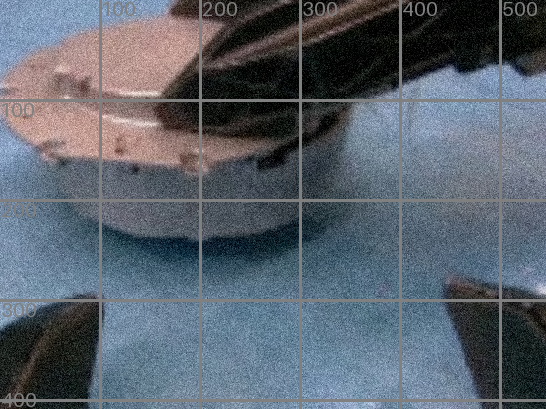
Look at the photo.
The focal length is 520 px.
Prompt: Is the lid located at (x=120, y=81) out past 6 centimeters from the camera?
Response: yes

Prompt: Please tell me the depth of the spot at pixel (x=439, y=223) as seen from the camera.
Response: 16.6 centimeters

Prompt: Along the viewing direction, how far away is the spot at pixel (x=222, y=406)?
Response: 10.8 centimeters

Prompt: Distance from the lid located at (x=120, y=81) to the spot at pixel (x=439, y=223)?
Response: 10.5 centimeters

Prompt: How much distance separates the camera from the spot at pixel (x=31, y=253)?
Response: 13.9 centimeters

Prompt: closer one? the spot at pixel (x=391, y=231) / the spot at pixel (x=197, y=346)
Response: the spot at pixel (x=197, y=346)

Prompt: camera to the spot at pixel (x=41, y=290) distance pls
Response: 12.9 centimeters

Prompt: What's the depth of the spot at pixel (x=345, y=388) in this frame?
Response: 11.5 centimeters

